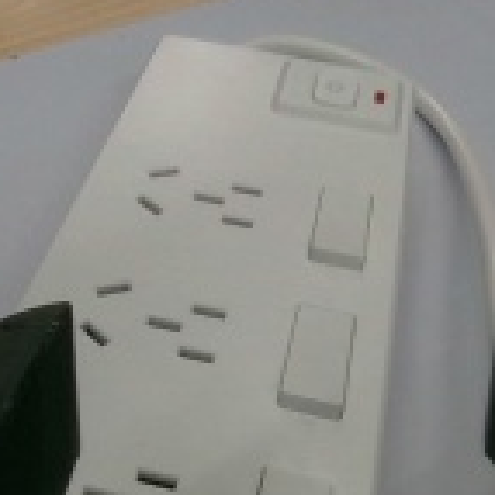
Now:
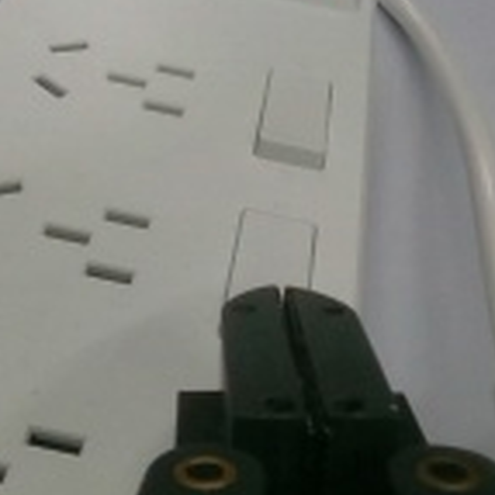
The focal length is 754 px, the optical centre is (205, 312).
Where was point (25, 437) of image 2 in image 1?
[137, 477]
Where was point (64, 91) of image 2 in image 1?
[159, 210]
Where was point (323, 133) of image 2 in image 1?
[364, 239]
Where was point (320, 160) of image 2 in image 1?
[360, 263]
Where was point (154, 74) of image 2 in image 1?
[230, 193]
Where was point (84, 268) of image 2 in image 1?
[178, 350]
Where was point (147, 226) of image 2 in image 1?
[224, 318]
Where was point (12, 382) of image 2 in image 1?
[126, 436]
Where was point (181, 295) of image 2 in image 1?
[250, 372]
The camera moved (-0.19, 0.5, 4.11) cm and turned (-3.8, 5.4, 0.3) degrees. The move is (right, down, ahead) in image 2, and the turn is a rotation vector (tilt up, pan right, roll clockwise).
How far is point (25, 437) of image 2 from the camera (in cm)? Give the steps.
Same point in image 1: (137, 477)
Lens distortion: small
Without the rotation = (137, 477) rotated by (3.8, -5.4, -0.3) degrees = (67, 428)
Disparity in x = 67 - 25 = 42 px
Pixels from centre = 67 - 205 = -138 px
Depth = (focal length * move right - pixels from centre * move ahead) / disparity = (754 * (-0.19) - (-138) * 4.11) / 42 = (-143.26 - (-567.18)) / 42 = 423.92 / 42 = 10.1 cm
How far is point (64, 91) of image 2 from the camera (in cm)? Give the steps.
Same point in image 1: (159, 210)
Lens distortion: small
Without the rotation = (159, 210) rotated by (3.8, -5.4, -0.3) degrees = (85, 158)
Disparity in y = 158 - 91 = 67 px
Pixels from centre = 158 - 312 = -154 px
Depth = (focal length * move down - pixels from centre * move ahead) / disparity = (754 * 0.5 - (-154) * 4.11) / 67 = (377 - (-632.94)) / 67 = 1009.94 / 67 = 15.1 cm
